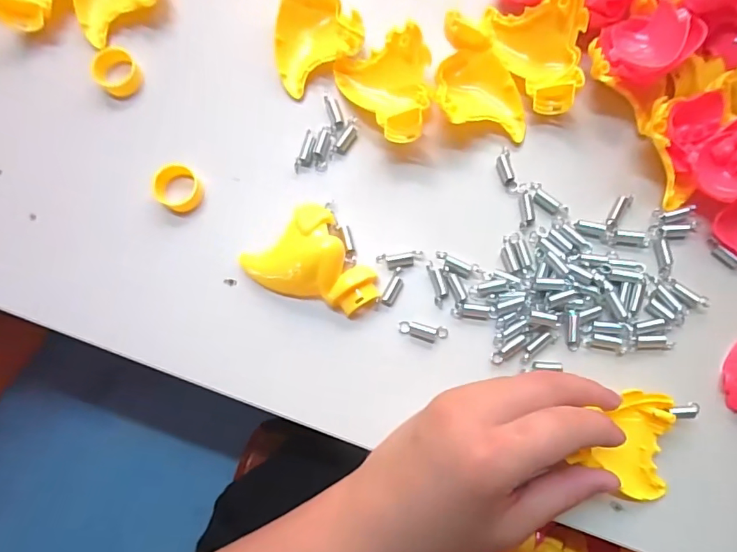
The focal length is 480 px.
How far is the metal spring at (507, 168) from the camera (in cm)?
28.6
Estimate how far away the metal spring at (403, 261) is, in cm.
27.9
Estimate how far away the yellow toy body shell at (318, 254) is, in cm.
26.9
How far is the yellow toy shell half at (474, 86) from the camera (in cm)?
27.9
